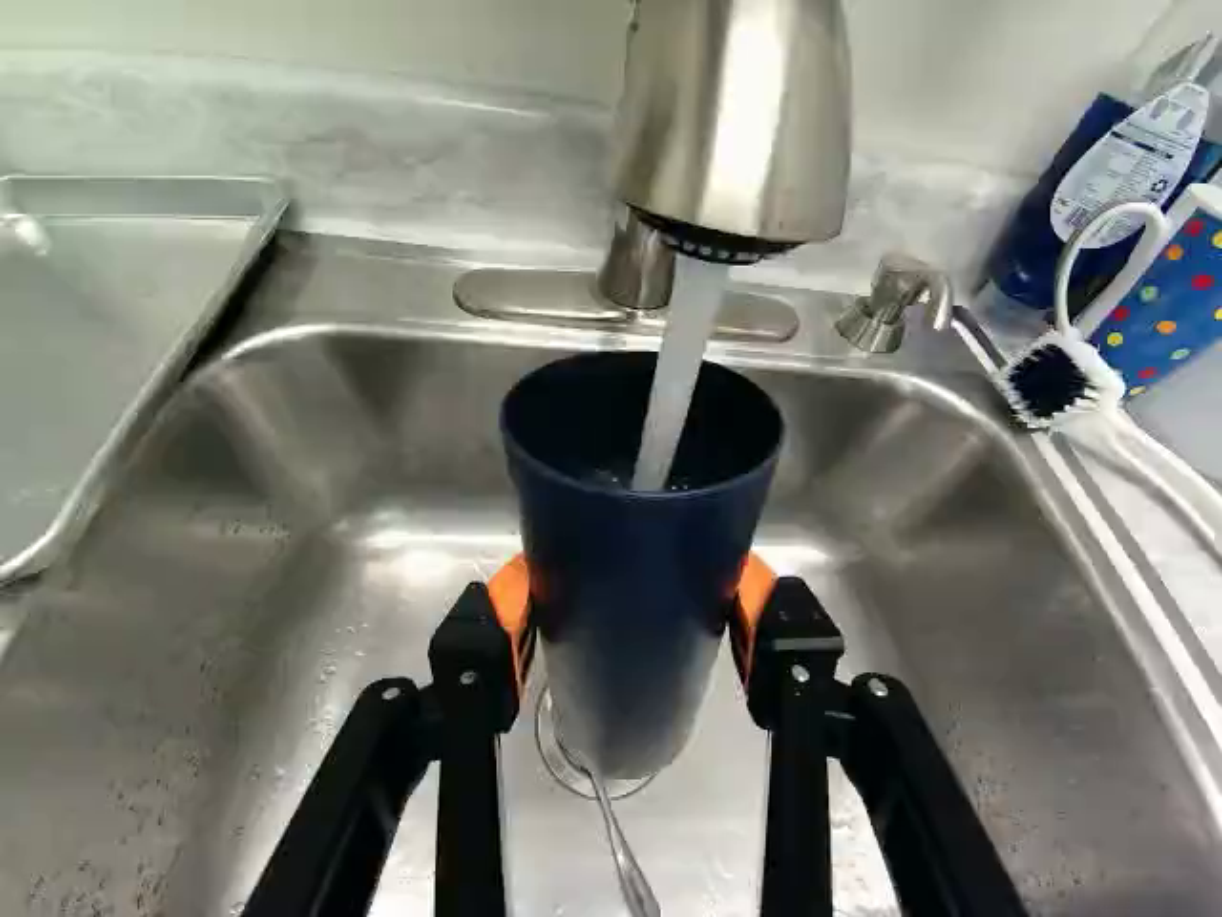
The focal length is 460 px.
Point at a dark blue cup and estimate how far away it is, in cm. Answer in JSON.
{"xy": [634, 572], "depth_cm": 11.5}
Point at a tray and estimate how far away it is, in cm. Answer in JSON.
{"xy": [121, 268], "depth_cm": 29.2}
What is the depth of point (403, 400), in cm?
33.0
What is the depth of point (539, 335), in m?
0.312
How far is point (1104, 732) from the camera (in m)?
0.245
